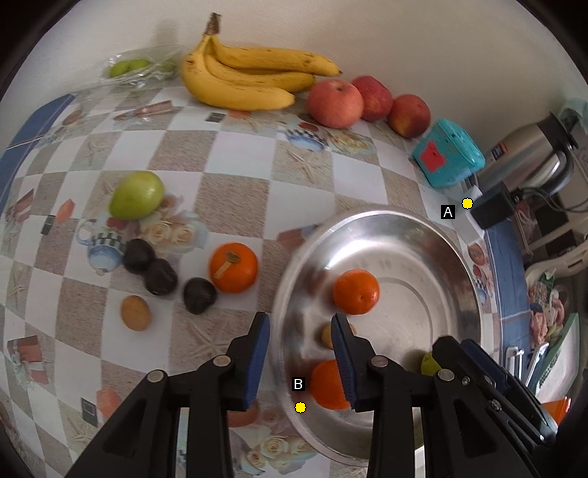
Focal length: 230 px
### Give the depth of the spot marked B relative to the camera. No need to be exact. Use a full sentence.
The camera's distance to the spot marked B comes out to 13 cm.

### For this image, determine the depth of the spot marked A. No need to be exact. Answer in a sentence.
The spot marked A appears at a camera distance of 26 cm.

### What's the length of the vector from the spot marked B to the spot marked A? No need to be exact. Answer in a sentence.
A string stretched from the spot marked B to the spot marked A would measure 34 cm.

